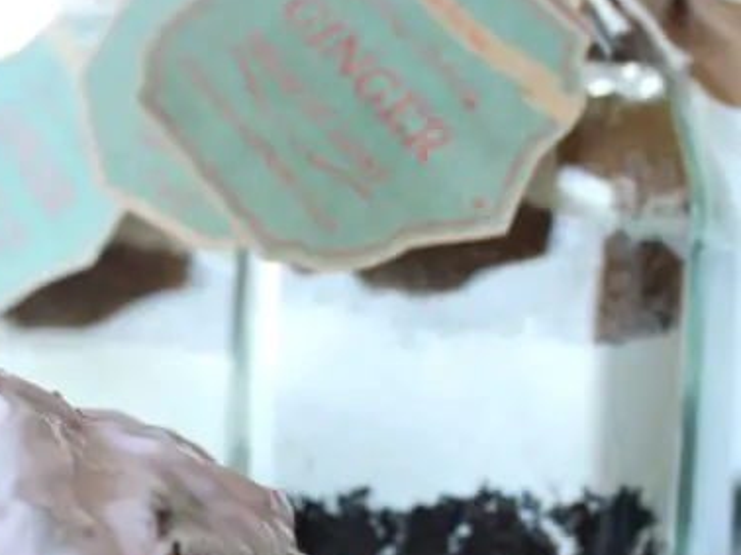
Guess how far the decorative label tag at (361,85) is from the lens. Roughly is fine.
506 mm
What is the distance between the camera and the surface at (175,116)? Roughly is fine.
512 mm
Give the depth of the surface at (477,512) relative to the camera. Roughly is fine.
520 mm
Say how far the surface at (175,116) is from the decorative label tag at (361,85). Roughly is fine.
37 mm
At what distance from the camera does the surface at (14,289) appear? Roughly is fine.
564 mm
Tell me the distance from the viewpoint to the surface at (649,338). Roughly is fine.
507 mm
